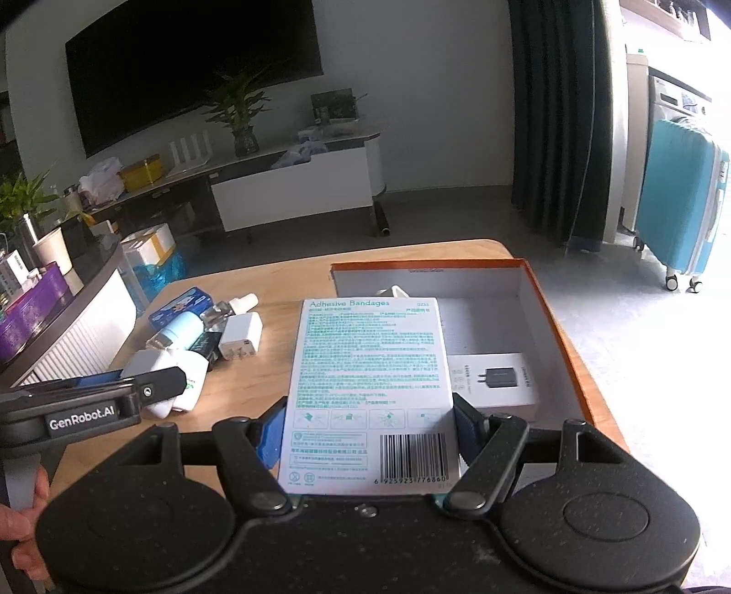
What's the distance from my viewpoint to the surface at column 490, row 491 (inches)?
2.3 inches
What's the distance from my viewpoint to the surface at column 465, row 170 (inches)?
59.2 inches
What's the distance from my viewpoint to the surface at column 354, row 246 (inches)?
51.9 inches
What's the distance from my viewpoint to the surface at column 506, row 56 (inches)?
42.8 inches
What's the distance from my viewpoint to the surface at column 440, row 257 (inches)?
18.2 inches
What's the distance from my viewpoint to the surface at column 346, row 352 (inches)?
5.2 inches
